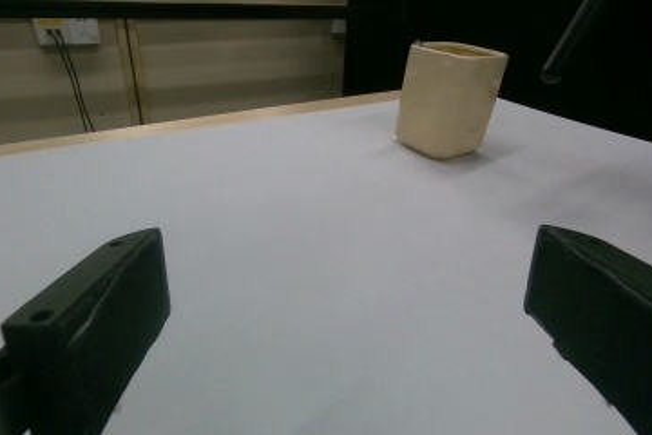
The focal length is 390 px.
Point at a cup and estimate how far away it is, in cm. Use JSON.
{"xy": [453, 77], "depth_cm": 37.9}
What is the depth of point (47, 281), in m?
0.234
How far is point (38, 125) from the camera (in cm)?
124.7
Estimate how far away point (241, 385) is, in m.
0.186
